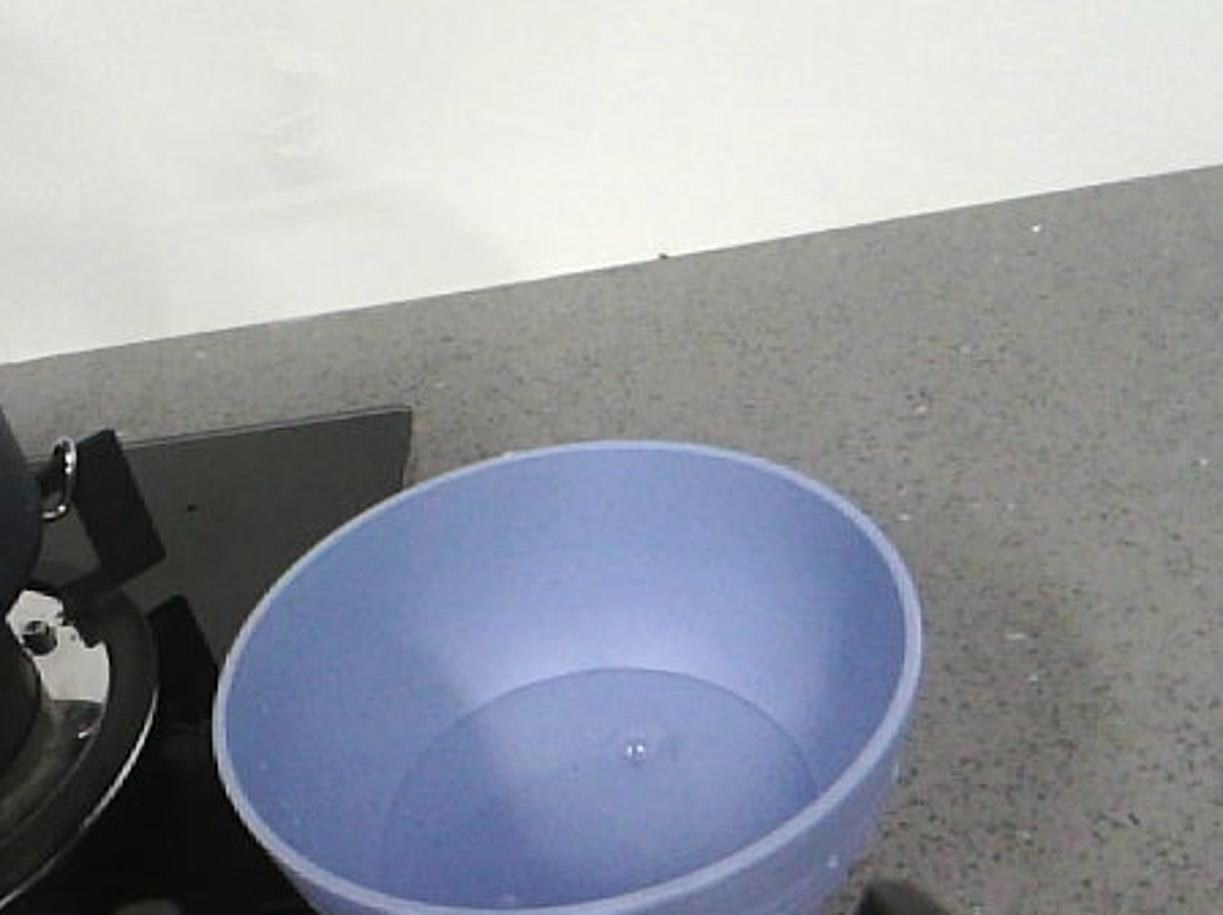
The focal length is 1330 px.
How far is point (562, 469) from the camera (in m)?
0.342
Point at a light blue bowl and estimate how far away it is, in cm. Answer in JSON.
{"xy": [559, 728], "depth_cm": 34.8}
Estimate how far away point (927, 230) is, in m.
0.549
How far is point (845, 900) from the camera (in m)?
0.304
